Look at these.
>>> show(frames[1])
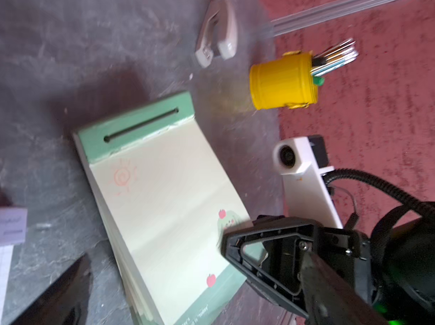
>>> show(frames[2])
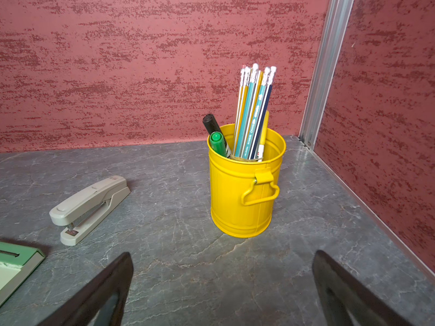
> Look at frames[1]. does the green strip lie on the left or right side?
Left.
